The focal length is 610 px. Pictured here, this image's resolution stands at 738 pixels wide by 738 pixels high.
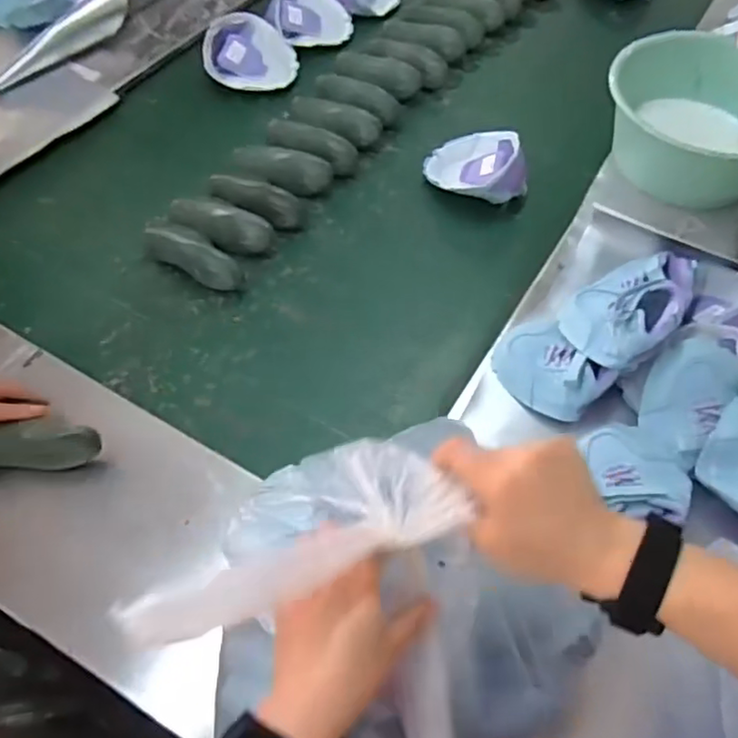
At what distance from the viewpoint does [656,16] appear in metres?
1.31

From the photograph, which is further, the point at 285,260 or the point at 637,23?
the point at 637,23

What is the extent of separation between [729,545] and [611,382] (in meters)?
0.22

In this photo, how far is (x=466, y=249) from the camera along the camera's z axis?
94.8 centimetres

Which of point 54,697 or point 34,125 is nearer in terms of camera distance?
point 54,697

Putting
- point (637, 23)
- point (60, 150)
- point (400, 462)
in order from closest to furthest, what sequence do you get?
point (400, 462), point (60, 150), point (637, 23)

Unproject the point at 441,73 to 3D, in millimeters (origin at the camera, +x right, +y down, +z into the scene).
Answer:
(136, -526, 1125)

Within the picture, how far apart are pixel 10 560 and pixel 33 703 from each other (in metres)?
0.27

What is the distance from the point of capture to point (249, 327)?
874mm

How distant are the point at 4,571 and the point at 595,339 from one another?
2.310 ft

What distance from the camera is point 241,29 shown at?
1177 mm

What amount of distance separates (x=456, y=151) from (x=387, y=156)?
0.382 ft

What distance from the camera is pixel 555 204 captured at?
1.00 meters

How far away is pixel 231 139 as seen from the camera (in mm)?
1096

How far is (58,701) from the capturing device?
846 mm

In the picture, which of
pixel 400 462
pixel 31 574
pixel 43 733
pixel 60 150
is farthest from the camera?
pixel 60 150

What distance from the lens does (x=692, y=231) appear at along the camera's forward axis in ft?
2.98

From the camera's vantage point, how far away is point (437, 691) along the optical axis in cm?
39.8

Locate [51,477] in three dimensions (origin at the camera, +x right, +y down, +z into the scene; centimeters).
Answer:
(-35.9, 12.8, 75.0)

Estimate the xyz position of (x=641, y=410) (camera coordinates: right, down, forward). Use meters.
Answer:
(0.330, 0.051, 0.705)

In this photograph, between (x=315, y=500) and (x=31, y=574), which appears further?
(x=31, y=574)

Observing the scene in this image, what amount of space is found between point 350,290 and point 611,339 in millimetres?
387

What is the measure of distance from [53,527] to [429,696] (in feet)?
1.65
